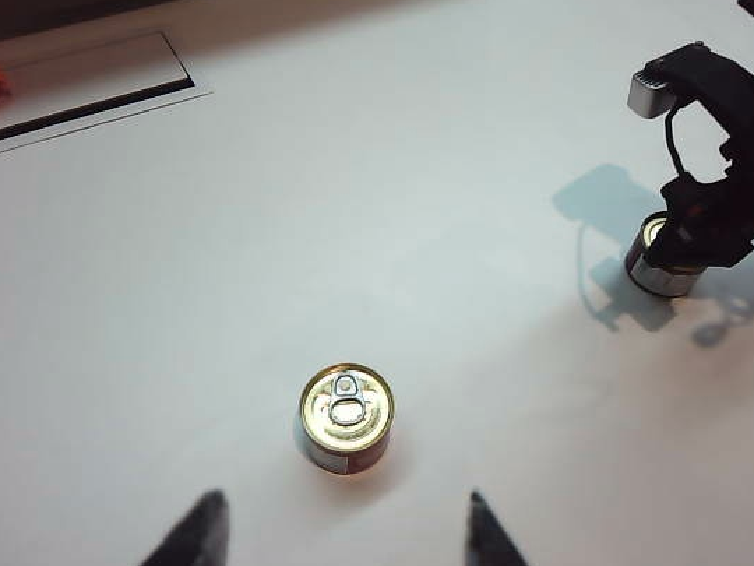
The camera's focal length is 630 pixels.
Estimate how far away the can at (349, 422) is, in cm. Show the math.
Actual span ~ 6.2 cm
Opposite edges: (337, 363), (359, 470)
Span in the image = sqrt((359 - 337)**2 + (470 - 363)**2) = 109 px
Depth = focal length * actual span / span in the image = 630 * 6.2 / 109 = 35.8 cm
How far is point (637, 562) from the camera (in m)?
0.358
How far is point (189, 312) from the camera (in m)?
0.435
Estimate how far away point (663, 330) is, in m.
0.455
